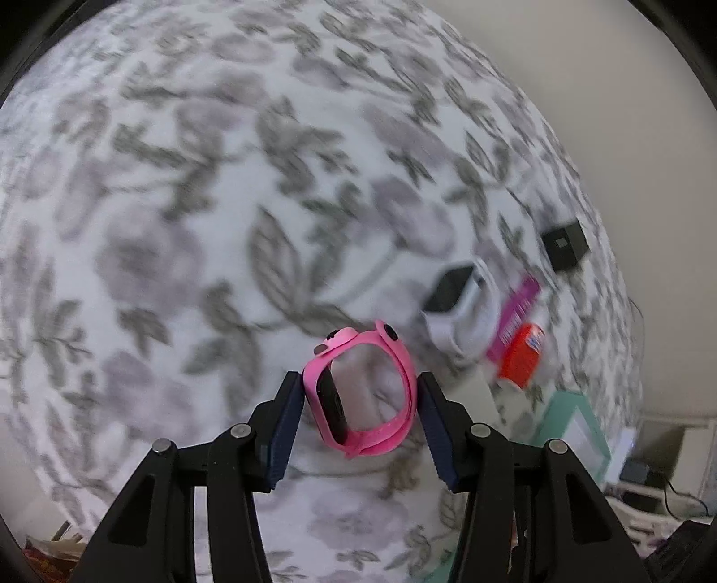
Input: If this image were split down the middle into two tiles, which tile would hold the black box at 566,245, right or left? Return JSON.
Output: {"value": "right"}
Input: Is it false that the black box at 566,245 sits right of the photo's centre? Return JSON.
Output: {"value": "no"}
